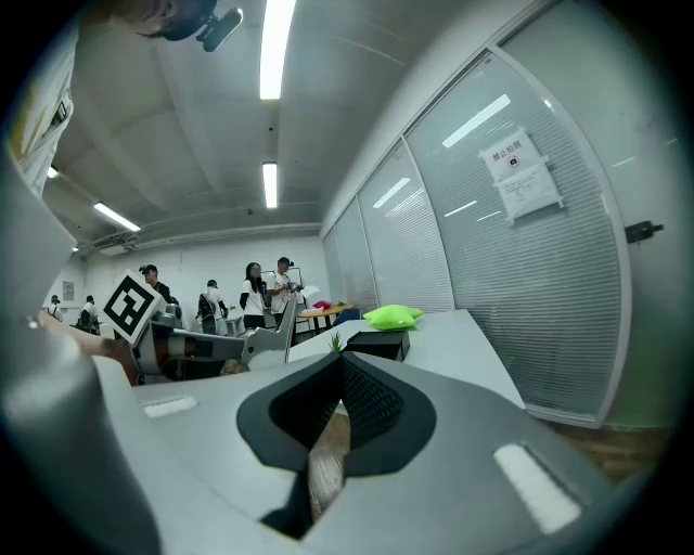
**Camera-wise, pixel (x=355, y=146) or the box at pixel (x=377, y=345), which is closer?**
The box at pixel (x=377, y=345) is nearer.

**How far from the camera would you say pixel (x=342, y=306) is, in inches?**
Approximately 108.6 in.

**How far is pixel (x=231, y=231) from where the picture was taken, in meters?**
3.203 m.

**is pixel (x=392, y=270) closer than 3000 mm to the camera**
Yes.

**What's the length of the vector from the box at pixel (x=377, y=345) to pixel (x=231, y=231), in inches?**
156.0 in

